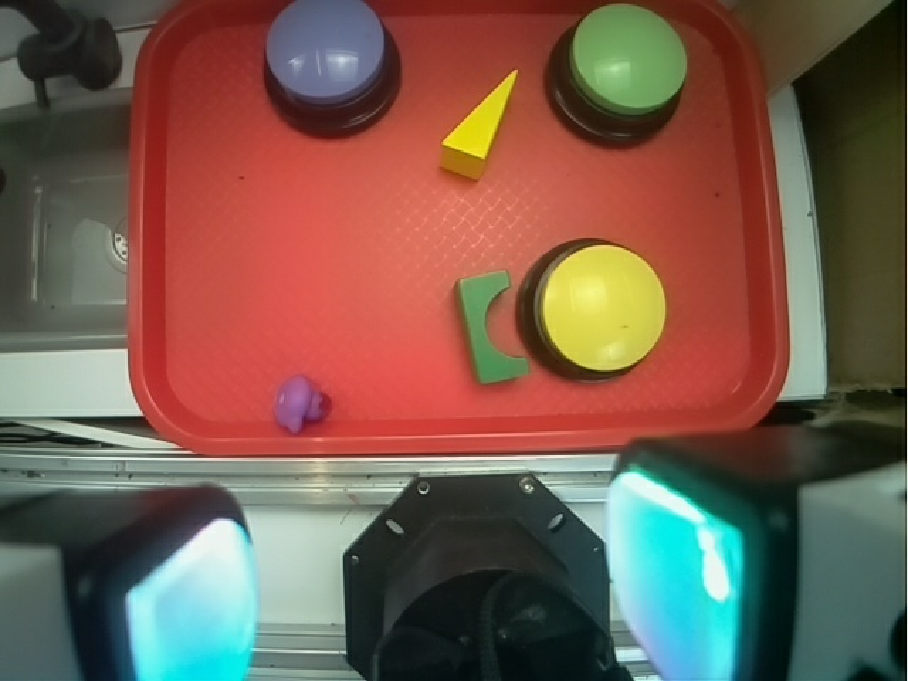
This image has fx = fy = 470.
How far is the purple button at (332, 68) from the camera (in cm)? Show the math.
Physical span ≈ 8.0 cm
Edge pixels: (266, 68), (399, 68)
Span in the image = 399 - 266 = 133 px
Distance = focal length × physical span / span in the image = 470 × 8.0 / 133 = 28.3 cm
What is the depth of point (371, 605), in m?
0.25
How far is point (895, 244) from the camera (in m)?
0.24
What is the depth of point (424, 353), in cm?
29.0
